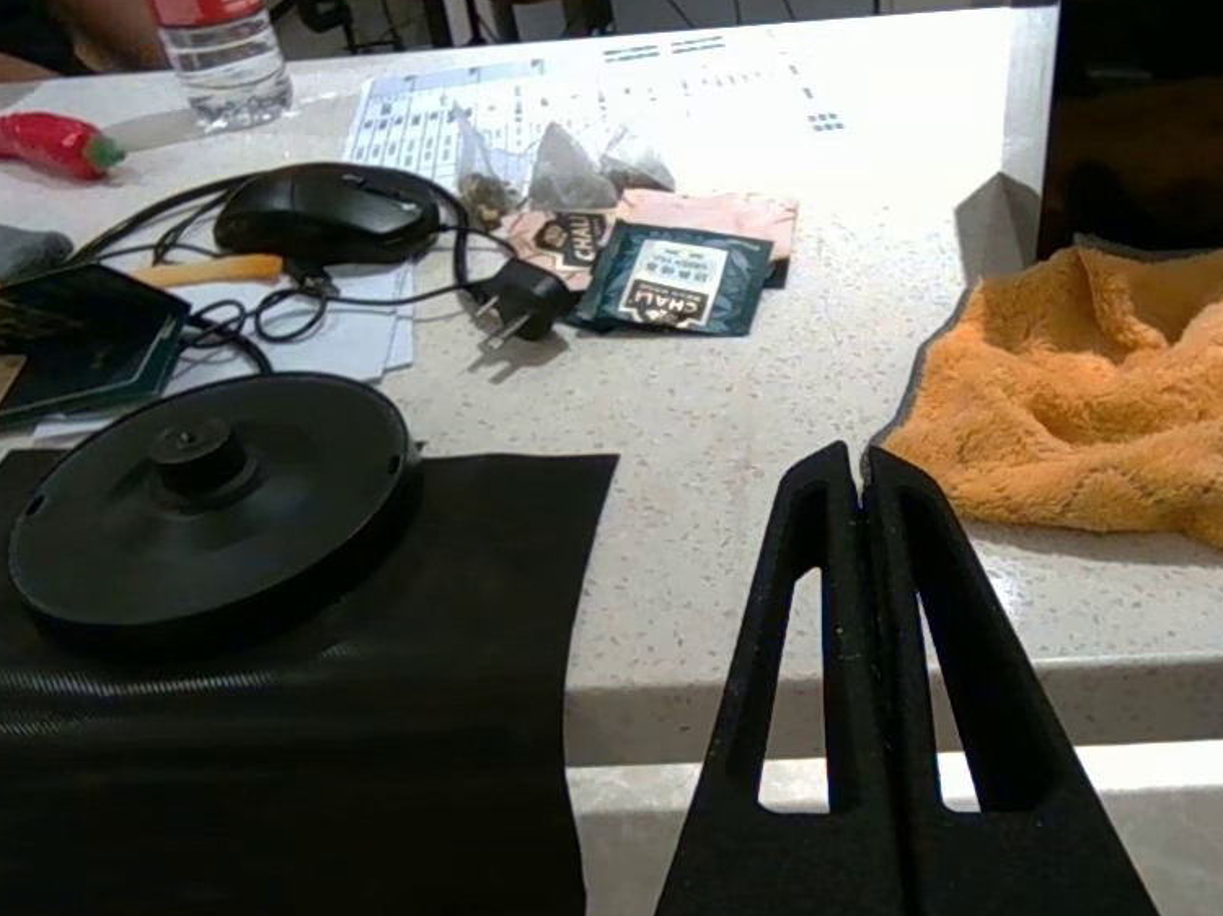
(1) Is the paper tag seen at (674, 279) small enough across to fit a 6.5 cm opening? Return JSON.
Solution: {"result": true}
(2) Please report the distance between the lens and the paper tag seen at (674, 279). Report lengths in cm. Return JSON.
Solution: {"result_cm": 44.5}
